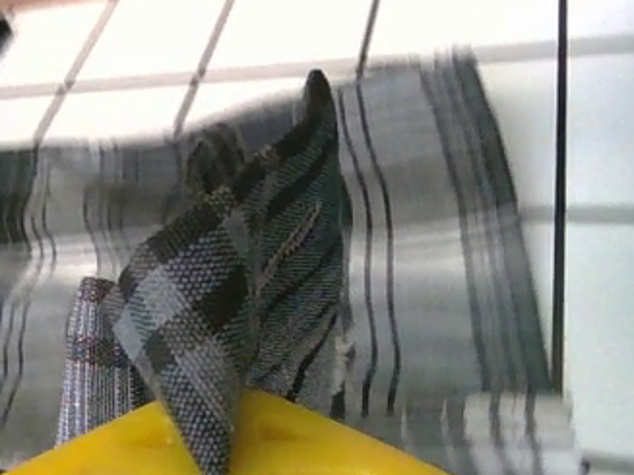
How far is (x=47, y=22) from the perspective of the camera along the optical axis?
0.538 m

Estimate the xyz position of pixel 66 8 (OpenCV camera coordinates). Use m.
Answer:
(-0.187, -0.171, 0.542)

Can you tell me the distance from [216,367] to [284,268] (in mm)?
26

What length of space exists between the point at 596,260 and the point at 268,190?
0.251 metres

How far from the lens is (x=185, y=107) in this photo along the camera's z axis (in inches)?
17.13

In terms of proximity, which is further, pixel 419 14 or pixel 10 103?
pixel 10 103

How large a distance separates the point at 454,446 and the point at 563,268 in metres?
0.083

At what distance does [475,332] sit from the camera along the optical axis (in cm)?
30.7

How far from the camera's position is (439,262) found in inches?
13.01

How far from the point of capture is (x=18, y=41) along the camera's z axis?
1.747 feet

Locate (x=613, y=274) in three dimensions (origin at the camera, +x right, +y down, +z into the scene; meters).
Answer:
(0.109, 0.013, 0.308)

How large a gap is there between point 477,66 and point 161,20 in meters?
0.223

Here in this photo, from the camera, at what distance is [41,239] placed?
39.6cm

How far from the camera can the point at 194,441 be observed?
0.240 feet

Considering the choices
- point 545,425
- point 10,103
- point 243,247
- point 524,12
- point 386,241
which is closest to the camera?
point 243,247

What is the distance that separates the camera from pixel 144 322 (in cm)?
7.7

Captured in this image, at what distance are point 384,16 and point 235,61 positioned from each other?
0.295 feet

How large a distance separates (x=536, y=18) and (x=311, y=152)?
33.7cm

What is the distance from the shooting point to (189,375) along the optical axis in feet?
0.245

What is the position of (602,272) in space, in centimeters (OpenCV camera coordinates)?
(10.6, 1.2, 31.0)

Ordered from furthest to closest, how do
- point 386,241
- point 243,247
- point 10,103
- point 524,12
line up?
point 10,103 > point 524,12 > point 386,241 > point 243,247

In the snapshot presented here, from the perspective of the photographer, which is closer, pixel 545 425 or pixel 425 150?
pixel 545 425

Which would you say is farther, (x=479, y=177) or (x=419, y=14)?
(x=419, y=14)
